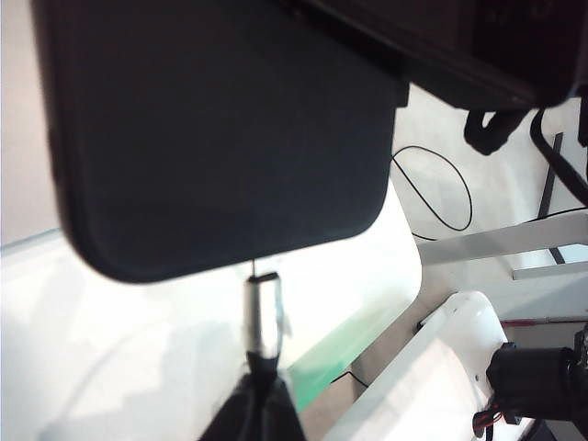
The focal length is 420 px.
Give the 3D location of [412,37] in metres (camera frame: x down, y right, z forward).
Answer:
(-0.043, 0.026, 0.097)

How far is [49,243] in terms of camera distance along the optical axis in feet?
0.76

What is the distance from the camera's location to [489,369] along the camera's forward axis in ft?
1.25

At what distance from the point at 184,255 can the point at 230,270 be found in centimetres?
23.5

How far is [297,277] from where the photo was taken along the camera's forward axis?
35.4 cm

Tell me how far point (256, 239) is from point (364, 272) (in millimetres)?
335

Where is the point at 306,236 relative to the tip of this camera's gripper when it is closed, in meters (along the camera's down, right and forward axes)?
(-0.034, 0.010, 0.005)

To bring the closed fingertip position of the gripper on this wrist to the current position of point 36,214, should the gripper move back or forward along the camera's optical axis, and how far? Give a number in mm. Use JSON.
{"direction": "forward", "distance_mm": 124}

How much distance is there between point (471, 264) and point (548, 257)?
82.1 cm

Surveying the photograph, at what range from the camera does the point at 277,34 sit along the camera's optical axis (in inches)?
3.24

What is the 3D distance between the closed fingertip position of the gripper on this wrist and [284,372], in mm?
242

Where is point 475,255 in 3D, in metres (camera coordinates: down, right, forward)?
(0.078, 0.398, 0.959)

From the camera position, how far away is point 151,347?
26.0cm

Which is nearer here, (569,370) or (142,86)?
(142,86)

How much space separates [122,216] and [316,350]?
0.997ft

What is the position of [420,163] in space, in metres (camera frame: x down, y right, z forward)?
(-0.251, 0.508, 1.791)

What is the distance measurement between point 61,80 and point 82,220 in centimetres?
2.1

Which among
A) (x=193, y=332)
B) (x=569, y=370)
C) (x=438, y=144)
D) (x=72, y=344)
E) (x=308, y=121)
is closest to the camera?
(x=308, y=121)

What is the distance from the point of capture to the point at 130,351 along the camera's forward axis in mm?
251

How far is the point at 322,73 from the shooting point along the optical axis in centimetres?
9.2

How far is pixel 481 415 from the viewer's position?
0.35 m

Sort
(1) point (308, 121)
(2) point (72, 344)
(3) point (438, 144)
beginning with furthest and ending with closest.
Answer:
(3) point (438, 144)
(2) point (72, 344)
(1) point (308, 121)

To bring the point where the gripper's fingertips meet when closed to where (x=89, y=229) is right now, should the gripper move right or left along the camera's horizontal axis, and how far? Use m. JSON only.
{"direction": "left", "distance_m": 0.025}

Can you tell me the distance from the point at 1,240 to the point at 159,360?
0.11 metres

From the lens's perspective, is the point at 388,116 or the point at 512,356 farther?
the point at 512,356

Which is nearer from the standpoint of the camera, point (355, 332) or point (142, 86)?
point (142, 86)

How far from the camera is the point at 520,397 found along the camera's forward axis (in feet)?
1.17
